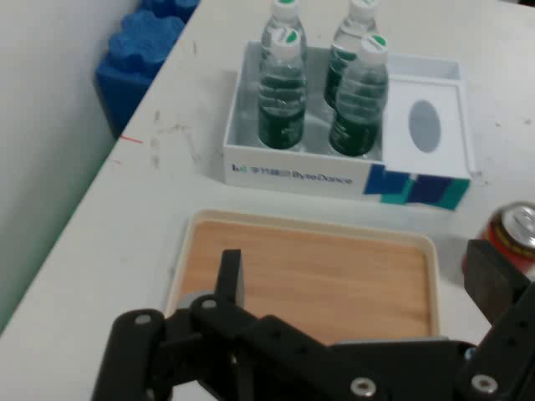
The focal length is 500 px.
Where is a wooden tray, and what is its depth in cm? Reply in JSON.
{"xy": [309, 275], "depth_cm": 59.4}
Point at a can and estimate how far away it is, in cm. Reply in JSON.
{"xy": [516, 236], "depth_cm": 50.6}
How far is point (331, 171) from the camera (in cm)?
61.6
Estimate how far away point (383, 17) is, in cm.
87.5
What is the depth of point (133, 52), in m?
0.852
